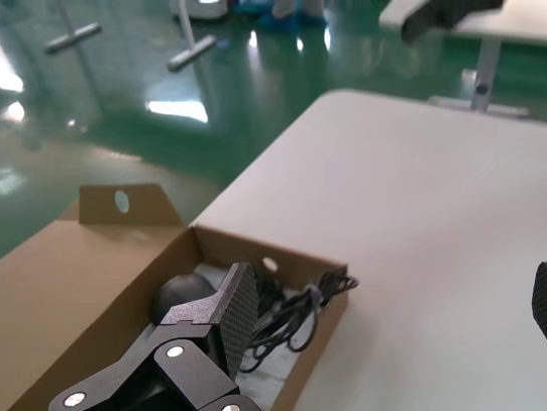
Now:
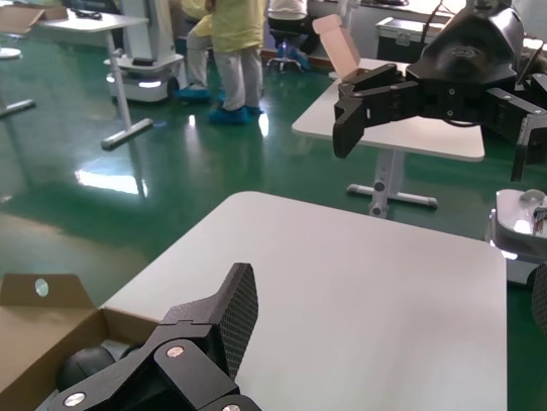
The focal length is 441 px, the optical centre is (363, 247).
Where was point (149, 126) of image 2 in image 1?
[213, 45]
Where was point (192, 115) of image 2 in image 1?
[253, 32]
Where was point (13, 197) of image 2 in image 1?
[90, 126]
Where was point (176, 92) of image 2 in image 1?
[236, 7]
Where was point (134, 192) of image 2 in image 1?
[202, 117]
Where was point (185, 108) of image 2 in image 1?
[246, 24]
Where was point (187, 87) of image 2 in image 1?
[247, 1]
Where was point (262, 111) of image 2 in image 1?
[327, 22]
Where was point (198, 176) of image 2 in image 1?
[263, 98]
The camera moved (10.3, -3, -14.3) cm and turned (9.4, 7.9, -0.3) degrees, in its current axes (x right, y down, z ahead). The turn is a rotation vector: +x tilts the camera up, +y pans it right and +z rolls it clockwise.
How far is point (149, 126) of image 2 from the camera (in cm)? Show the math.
In image 1: (213, 45)
Lens distortion: small
Corrected for the turn = (213, 45) rotated by (-9.4, -7.9, 0.3) degrees = (154, 118)
Shift in y = 118 − 126 = -8 px, too small to triangulate
Estimated depth ≈ 337.4 cm
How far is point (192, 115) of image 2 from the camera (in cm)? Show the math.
In image 1: (253, 32)
Lens distortion: small
Corrected for the turn = (253, 32) rotated by (-9.4, -7.9, 0.3) degrees = (196, 108)
Shift in y = 108 − 115 = -7 px, too small to triangulate
Estimated depth ≈ 371.7 cm
